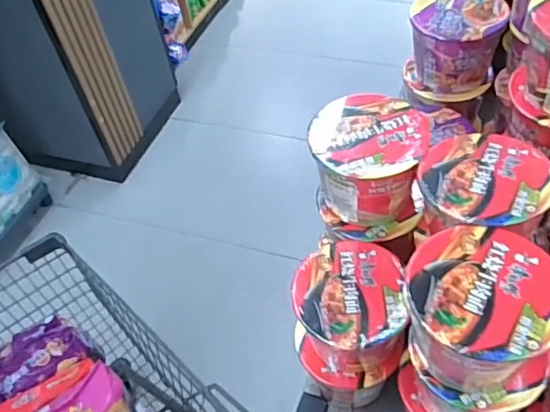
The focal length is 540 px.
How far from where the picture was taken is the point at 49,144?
2.078 metres

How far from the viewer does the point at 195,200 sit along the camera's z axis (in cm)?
239.4

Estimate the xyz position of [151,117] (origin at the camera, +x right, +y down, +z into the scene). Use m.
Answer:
(-0.524, -0.376, 2.297)

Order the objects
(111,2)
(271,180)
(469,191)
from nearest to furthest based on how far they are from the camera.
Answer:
1. (469,191)
2. (111,2)
3. (271,180)

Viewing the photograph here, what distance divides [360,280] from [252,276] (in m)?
1.265

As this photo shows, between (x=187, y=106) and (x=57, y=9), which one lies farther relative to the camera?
(x=187, y=106)

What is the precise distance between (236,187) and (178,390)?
1.321 m

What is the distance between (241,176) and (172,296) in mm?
788

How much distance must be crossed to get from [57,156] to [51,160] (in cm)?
3.3

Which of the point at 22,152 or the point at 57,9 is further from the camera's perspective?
the point at 22,152

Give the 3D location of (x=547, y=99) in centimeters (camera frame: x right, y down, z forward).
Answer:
(29.3, -11.4, 57.3)

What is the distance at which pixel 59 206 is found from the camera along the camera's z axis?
2.191m

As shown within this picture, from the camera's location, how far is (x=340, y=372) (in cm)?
64.1

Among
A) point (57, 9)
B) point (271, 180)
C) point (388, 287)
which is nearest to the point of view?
point (388, 287)

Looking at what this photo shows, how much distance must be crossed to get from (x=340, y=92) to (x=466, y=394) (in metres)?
2.104

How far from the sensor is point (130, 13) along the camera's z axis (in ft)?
6.758

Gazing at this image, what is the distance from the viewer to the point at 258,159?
243.9cm

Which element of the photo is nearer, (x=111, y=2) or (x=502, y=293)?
(x=502, y=293)

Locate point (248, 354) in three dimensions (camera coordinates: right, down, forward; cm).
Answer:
(-8.7, 49.2, 179.1)

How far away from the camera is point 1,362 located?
1.060 meters

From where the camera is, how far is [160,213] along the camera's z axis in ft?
7.657

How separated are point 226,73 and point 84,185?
0.854 meters

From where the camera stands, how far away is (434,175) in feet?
1.844
